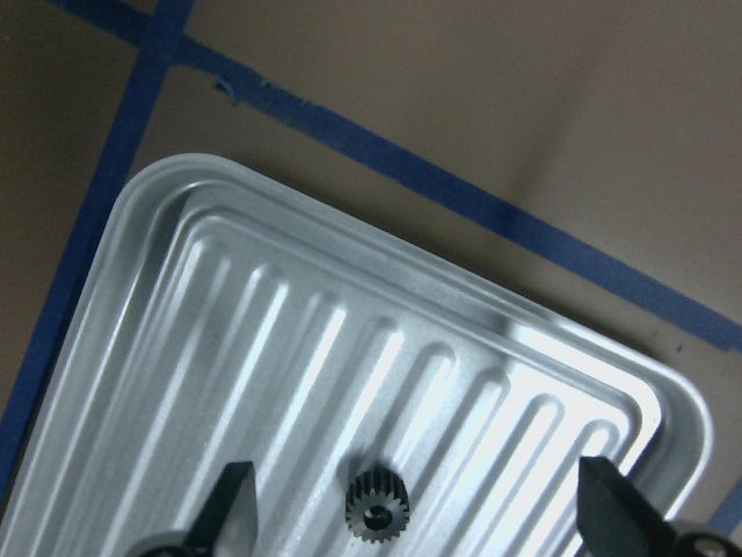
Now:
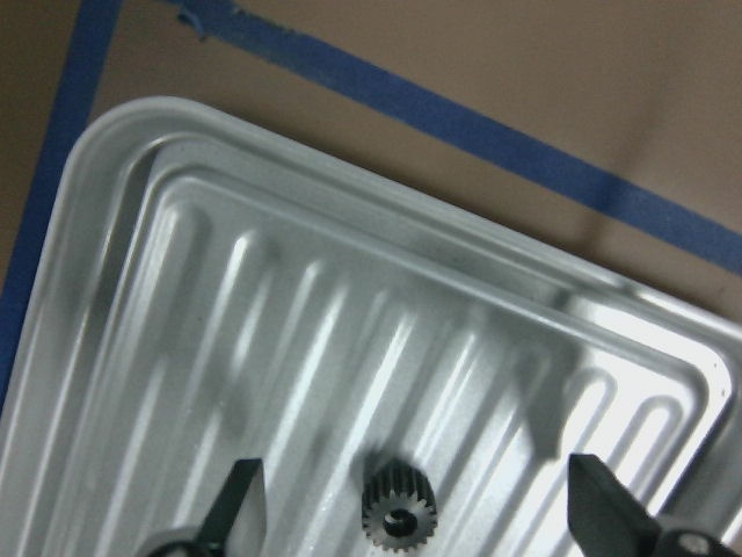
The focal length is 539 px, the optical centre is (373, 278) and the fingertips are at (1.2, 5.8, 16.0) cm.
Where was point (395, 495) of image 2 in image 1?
[375, 493]
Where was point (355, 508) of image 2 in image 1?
[339, 504]
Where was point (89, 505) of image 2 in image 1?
[107, 492]
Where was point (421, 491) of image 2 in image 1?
[397, 491]
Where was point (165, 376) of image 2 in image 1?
[182, 382]
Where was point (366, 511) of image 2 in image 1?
[349, 506]
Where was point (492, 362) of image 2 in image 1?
[461, 384]
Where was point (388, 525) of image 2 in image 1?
[368, 519]
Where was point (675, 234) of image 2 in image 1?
[617, 286]
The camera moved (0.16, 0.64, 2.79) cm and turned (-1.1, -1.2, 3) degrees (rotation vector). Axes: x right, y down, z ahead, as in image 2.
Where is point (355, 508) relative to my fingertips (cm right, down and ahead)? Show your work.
Match in image 1: (339, 504)
Lens distortion: small
Corrected for the turn = (339, 504) rotated by (1.1, 1.2, -3) degrees = (362, 493)
Disparity in y = 493 - 508 = -15 px
Pixels from centre = 493 - 278 = 215 px
Depth = (focal length · move down - pixels from centre · move ahead) / disparity = (539 · 0.64 - 215 · 2.79) / (-15) = (344.96 - 599.85) / (-15) = -254.89 / (-15) = 17.0 cm
Right of the camera = (x - centre x) · depth / focal length = (355 - 373) · 17.0 / 539 = -0.6 cm
Down from the camera = (y - centre y) · depth / focal length = (508 - 278) · 17.0 / 539 = 7.3 cm
Offset = (right, down, depth) - fingertips = (-0.6, 7.3, 17.0) - (1.2, 5.8, 16.0) = (-1.8, 1.5, 1.0) cm
Between the fingers? maybe
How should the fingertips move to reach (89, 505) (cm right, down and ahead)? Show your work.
Match in image 1: (107, 492)
Lens distortion: small
Corrected for the turn = (107, 492) rotated by (1.1, 1.2, -3) degrees = (134, 491)
Disparity in x = 134 - 89 = 45 px
Pixels from centre = 134 - 373 = -239 px
Depth = (focal length · move right - pixels from centre · move ahead) / disparity = (539 · 0.16 - (-239) · 2.79) / 45 = (86.24 - (-666.81)) / 45 = 753.05 / 45 = 16.7 cm
Right of the camera = (x - centre x) · depth / focal length = (89 - 373) · 16.7 / 539 = -8.8 cm
Down from the camera = (y - centre y) · depth / focal length = (505 - 278) · 16.7 / 539 = 7.0 cm
Offset = (right, down, depth) - fingertips = (-8.8, 7.0, 16.7) - (1.2, 5.8, 16.0) = (-10.0, 1.2, 0.7) cm
Between the fingers? no
